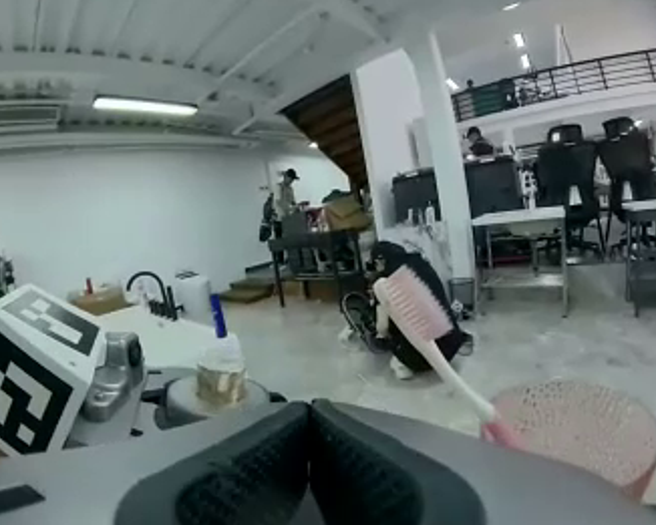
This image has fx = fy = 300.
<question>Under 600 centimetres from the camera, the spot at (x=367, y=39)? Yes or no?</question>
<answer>Yes.</answer>
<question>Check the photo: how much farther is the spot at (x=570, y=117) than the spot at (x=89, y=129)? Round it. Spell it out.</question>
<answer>Three hundred sixteen centimetres.</answer>
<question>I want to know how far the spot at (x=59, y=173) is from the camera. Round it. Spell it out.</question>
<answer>Three hundred twenty-seven centimetres.</answer>
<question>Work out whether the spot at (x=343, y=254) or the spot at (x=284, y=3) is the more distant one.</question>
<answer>The spot at (x=343, y=254).</answer>
